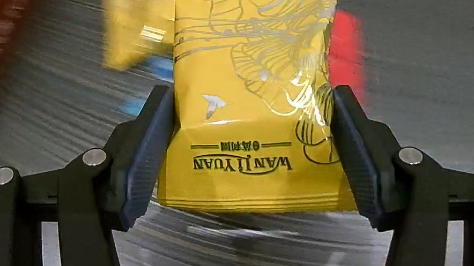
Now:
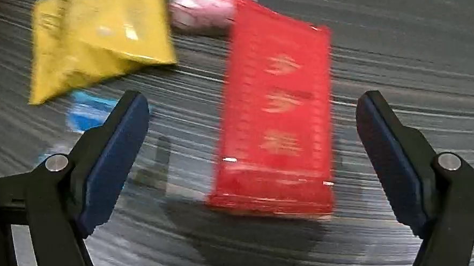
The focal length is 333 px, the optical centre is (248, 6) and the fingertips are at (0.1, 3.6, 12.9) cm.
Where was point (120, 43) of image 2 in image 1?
[194, 17]
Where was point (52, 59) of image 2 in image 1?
[131, 30]
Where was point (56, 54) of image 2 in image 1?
[135, 26]
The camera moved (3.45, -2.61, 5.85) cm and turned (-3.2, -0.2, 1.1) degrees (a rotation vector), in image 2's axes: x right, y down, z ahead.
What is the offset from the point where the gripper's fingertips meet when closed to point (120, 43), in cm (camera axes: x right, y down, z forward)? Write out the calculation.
Same point in image 1: (194, 17)
Lens distortion: too large to triangulate
Depth by eye ≈ 18.0 cm
Right of the camera ≈ -7.3 cm
Down from the camera ≈ 2.1 cm
From the fingertips = (right, down, depth) − fingertips = (-7.3, 2.1, 18.0) − (0.1, 3.6, 12.9) = (-7.4, -1.5, 5.1) cm
Between the fingers? no
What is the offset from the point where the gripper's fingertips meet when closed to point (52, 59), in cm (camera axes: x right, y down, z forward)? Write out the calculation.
Same point in image 1: (131, 30)
Lens distortion: too large to triangulate
Depth by eye ≈ 17.7 cm
Right of the camera ≈ -12.1 cm
Down from the camera ≈ 3.3 cm
From the fingertips = (right, down, depth) − fingertips = (-12.1, 3.3, 17.7) − (0.1, 3.6, 12.9) = (-12.2, -0.3, 4.8) cm
Between the fingers? no
